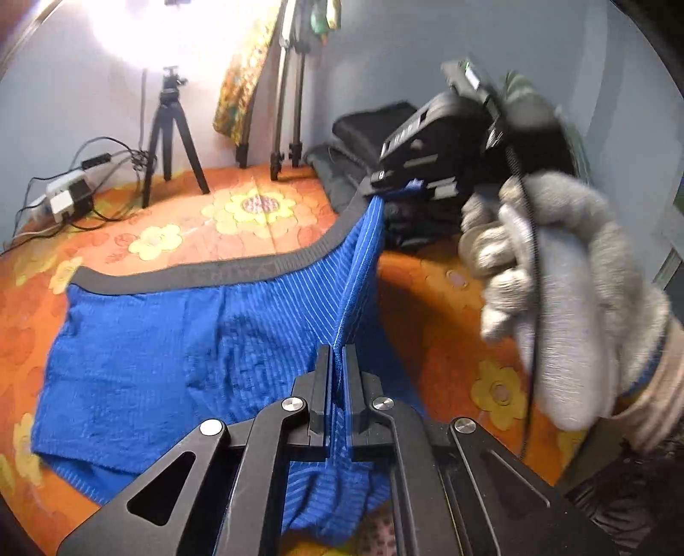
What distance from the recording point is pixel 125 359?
0.503ft

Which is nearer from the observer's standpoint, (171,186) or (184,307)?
(184,307)

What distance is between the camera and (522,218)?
3.97 inches

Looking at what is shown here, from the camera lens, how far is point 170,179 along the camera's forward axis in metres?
0.397

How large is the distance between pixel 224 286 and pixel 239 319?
48 millimetres

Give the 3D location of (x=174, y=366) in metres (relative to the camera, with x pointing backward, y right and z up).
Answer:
(-0.162, -0.121, -0.061)

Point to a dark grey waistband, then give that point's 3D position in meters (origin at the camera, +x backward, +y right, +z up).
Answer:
(205,274), at (-0.239, -0.131, 0.009)

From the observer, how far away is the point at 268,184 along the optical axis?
0.417 meters

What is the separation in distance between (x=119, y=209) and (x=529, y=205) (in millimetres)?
506

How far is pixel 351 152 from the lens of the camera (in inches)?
15.14

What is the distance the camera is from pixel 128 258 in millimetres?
238

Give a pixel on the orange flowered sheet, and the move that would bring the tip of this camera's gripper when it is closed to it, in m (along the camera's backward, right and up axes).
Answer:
(193,231), offset (-0.161, -0.181, 0.100)

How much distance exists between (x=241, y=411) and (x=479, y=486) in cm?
15.3

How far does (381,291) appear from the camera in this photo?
0.886 feet

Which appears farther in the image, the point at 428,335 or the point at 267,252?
the point at 267,252

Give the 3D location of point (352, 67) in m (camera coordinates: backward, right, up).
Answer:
(-0.395, 0.031, 0.433)

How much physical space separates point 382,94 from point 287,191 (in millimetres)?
321

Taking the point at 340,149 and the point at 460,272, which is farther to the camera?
the point at 340,149

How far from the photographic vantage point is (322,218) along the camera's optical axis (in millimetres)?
359
